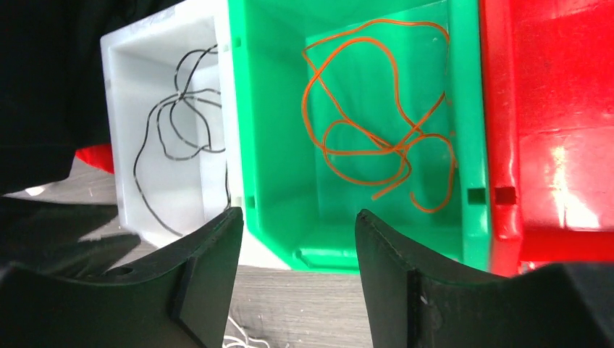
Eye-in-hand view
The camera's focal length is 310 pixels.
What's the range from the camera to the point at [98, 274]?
The depth is 0.226 m.
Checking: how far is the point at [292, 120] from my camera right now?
Around 0.209 m.
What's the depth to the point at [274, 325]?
Its depth is about 0.274 m.
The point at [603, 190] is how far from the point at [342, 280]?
~0.166 m
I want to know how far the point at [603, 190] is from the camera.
It's about 0.165 m away.
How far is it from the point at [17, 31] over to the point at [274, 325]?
Somewhere around 0.303 m.
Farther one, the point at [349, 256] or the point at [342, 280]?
The point at [342, 280] lies farther out.
